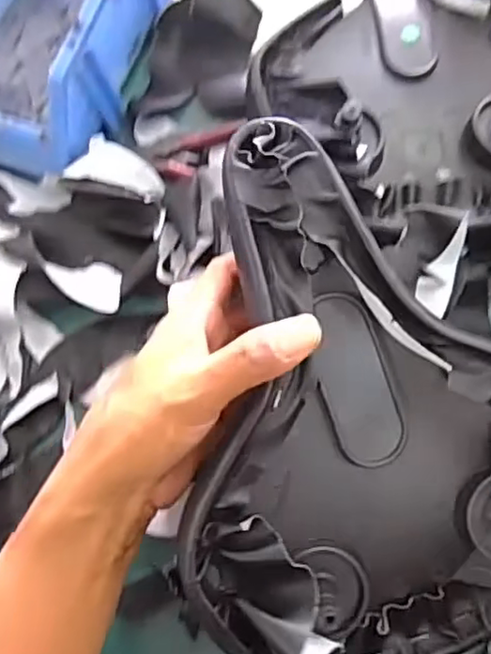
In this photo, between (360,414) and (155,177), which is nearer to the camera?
(360,414)

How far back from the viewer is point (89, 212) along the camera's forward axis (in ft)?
1.248

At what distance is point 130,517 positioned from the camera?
27.9 centimetres

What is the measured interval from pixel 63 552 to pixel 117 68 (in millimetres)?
291

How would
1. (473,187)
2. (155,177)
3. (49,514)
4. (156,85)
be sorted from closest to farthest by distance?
(49,514)
(473,187)
(155,177)
(156,85)

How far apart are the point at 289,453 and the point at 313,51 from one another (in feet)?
0.722

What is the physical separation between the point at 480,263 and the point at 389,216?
0.060 m

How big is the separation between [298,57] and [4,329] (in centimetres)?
22.4

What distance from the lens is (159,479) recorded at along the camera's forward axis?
27.3cm

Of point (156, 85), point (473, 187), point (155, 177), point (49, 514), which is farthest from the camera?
point (156, 85)

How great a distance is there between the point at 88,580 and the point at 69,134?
238 mm

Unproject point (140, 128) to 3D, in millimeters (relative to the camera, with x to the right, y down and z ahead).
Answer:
(-65, -128, 402)

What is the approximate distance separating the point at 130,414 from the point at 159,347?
0.034m

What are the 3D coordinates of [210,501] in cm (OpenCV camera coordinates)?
(-1.2, 6.8, 25.4)

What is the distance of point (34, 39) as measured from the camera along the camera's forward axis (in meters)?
0.434

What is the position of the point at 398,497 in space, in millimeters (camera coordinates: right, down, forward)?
(70, 76, 280)

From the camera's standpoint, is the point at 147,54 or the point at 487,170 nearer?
the point at 487,170

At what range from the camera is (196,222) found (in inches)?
14.11

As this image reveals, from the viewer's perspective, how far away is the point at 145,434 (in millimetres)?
250

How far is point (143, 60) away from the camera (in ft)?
1.381

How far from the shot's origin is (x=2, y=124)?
0.378m

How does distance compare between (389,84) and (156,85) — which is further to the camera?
(156,85)

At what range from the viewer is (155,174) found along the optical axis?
14.78 inches
